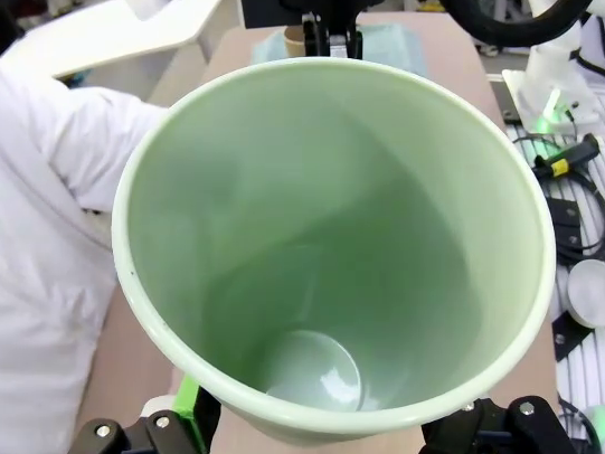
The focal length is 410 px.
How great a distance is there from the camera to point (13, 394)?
366 millimetres

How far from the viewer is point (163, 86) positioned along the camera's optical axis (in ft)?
7.707

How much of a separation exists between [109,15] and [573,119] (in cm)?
153.8

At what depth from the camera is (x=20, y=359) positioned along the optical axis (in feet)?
1.267

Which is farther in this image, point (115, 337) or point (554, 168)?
point (554, 168)

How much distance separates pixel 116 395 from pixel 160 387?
0.066 m

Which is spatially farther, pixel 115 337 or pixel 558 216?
pixel 558 216

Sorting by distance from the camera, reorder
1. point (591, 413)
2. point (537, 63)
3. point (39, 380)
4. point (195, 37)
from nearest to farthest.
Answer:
point (39, 380) → point (591, 413) → point (537, 63) → point (195, 37)

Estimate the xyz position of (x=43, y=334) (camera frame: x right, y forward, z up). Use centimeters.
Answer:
(-32.2, 42.3, -13.6)

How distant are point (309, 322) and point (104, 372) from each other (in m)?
0.420

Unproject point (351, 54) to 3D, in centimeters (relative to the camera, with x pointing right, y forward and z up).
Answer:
(2.8, 21.3, 9.6)

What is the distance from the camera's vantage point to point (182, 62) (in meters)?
2.477

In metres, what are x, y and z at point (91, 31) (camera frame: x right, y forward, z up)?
(-0.755, 1.209, 0.706)

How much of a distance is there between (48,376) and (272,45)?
0.768 metres

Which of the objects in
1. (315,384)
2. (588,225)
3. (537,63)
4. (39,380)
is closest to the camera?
(315,384)

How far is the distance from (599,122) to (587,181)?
0.233 meters

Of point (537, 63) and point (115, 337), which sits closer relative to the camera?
point (115, 337)

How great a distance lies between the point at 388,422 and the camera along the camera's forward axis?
5.7cm

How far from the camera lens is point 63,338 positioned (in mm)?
454

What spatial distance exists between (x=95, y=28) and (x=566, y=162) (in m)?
1.502

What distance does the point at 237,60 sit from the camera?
0.864 meters

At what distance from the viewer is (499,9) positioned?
206.5cm

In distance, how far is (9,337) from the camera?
37.6 cm
